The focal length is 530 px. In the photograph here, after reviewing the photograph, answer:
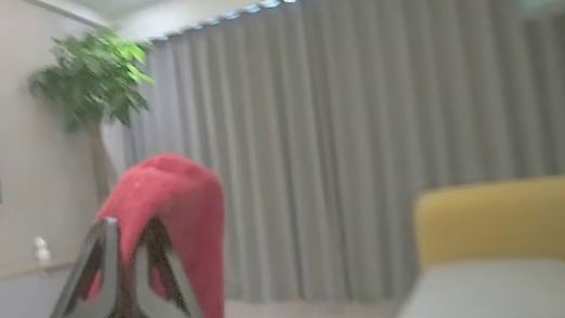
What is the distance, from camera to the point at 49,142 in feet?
10.793

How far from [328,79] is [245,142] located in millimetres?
687

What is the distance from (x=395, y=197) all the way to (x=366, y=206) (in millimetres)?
178

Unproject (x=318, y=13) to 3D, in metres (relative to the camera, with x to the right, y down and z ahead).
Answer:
(0.217, -0.964, 3.830)

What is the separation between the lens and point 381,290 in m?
3.651

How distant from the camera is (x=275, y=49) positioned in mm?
3891

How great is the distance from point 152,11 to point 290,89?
1244 millimetres

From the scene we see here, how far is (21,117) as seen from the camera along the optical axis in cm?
307.1

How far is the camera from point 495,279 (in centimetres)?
210.7

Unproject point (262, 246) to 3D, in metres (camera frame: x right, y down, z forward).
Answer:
(-0.139, 0.613, 3.842)

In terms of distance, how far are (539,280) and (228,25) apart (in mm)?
2662

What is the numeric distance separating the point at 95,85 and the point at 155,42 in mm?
937

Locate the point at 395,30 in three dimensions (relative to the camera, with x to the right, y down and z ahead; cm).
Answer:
(66.4, -79.0, 370.0)

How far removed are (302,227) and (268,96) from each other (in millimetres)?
934

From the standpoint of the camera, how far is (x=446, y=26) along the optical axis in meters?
3.631

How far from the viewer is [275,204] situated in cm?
383.3

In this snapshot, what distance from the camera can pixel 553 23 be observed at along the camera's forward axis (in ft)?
11.459

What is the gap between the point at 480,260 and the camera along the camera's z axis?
8.758 ft
